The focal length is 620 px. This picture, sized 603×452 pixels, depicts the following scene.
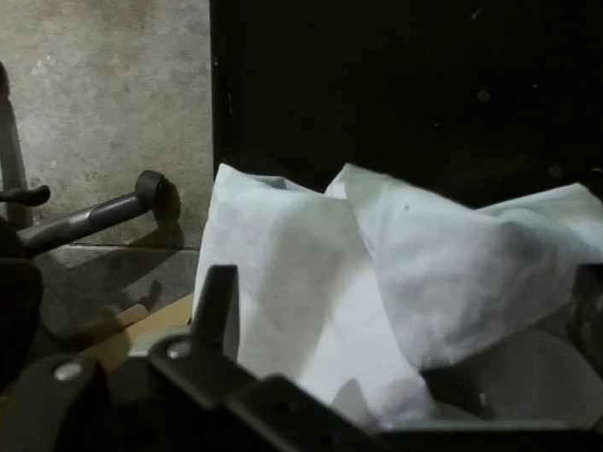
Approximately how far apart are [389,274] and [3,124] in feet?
3.858

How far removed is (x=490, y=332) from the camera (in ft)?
0.558

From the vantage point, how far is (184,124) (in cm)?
110.2

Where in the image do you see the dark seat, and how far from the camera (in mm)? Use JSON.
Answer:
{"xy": [423, 53], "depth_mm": 283}

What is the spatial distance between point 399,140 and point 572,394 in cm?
13.3

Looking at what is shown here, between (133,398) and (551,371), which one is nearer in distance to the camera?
(133,398)

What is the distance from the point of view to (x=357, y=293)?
7.23 inches

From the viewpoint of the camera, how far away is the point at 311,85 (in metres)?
0.296

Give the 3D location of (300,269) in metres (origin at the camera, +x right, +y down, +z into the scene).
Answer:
(0.000, 0.013, 0.191)

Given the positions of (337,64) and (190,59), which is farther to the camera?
(190,59)

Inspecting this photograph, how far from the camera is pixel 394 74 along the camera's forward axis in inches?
11.32

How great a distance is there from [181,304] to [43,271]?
42.1 centimetres

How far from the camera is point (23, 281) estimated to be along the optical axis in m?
0.795

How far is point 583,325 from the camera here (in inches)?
6.16

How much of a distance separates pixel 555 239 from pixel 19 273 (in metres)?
0.752

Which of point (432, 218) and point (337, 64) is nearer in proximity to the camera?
point (432, 218)

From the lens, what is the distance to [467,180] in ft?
0.956

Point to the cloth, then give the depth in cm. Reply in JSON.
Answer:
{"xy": [321, 274], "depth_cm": 18.9}

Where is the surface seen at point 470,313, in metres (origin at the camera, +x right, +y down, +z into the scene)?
(0.045, 0.023, 0.166)
